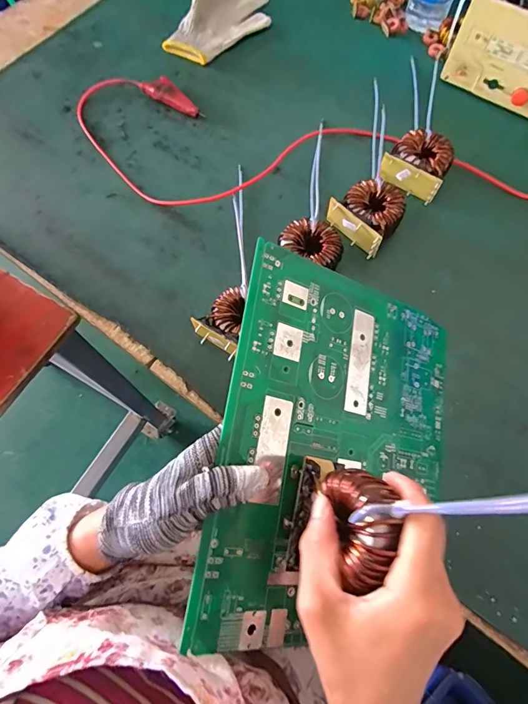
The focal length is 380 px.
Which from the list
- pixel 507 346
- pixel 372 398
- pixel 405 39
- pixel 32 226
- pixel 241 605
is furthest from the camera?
pixel 405 39

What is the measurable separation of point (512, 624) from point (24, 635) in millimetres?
371

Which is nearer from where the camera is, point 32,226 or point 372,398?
point 372,398

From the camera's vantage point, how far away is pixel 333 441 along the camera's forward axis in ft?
0.998

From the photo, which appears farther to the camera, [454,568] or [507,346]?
[507,346]

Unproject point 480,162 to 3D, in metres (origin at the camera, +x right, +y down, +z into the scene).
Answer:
(0.276, -0.242, 0.489)

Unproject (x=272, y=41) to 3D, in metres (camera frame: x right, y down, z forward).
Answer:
(0.013, -0.478, 0.588)

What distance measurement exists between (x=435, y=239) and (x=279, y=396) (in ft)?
1.035

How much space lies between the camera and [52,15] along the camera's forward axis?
0.598 metres

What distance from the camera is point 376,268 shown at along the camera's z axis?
44.1cm

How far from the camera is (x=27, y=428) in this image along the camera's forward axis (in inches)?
41.75

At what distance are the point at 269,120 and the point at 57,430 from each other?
100.1 cm

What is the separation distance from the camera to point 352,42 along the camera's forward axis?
584 millimetres

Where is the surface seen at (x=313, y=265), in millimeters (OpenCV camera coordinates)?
(42, -73, 322)

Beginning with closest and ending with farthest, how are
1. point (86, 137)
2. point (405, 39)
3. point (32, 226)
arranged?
point (32, 226) < point (86, 137) < point (405, 39)

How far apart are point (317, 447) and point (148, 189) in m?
0.391

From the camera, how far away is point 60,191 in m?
0.479

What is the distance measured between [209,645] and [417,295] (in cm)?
37.5

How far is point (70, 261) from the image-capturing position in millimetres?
441

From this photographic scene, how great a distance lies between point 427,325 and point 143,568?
0.399m

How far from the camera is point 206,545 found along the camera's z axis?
24.6 centimetres

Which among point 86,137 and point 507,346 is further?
point 86,137

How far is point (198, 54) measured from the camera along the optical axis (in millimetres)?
561
